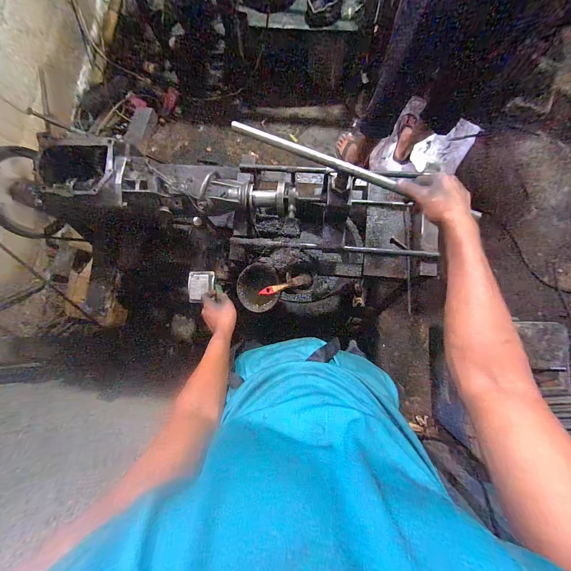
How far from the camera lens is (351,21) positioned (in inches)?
47.20

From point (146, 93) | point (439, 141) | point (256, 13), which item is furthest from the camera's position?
point (146, 93)

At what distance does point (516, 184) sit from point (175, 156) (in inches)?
73.54

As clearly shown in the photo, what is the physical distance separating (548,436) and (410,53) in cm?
152.2

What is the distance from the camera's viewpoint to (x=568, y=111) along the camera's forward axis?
4.652 feet

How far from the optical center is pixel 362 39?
1.228 meters

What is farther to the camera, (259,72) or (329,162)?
(259,72)

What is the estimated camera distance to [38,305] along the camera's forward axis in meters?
1.447

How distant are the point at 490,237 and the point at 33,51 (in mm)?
2529

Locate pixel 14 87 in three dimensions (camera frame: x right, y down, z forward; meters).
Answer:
(-1.248, -0.911, 1.231)

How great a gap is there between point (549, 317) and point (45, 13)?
2.892 meters

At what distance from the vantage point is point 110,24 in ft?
4.984

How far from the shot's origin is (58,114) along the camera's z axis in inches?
55.57

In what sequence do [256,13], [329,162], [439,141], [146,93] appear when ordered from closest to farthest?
[329,162] < [256,13] < [439,141] < [146,93]

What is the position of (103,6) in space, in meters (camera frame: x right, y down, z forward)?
(-1.016, -1.560, 1.492)

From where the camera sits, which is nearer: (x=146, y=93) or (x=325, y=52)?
(x=325, y=52)

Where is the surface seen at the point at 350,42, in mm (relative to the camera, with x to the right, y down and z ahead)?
(305, -1142, 1253)

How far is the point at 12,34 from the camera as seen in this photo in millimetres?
1188

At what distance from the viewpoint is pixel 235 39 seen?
133.6 cm

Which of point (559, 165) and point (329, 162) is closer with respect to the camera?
point (329, 162)

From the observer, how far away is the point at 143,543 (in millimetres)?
197

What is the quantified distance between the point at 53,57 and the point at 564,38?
7.810 feet

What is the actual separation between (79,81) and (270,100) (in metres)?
1.077
